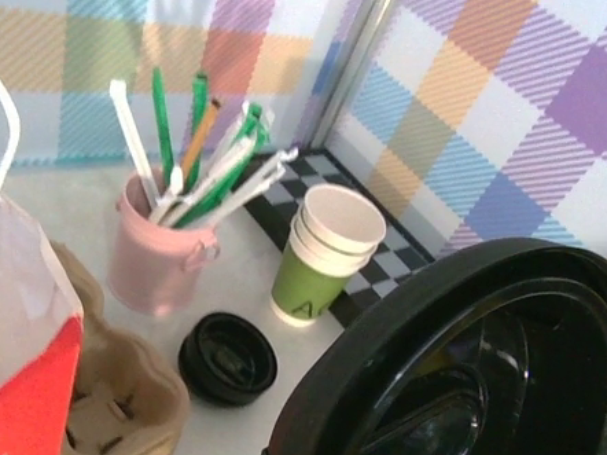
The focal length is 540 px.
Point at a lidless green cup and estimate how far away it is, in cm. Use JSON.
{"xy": [337, 230], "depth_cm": 53.6}
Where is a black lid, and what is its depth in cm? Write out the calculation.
Pixel: (227, 360)
Endpoints: (194, 329), (259, 394)
Apparent size = √((259 - 194)² + (394 - 329)²) = 92 px
Actual size ≈ 8.3 cm
Distance = focal length · actual size / apparent size = 540 · 8.3 / 92 = 48.7 cm
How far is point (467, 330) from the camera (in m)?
0.108
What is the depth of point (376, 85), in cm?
83.5
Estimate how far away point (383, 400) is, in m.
0.070
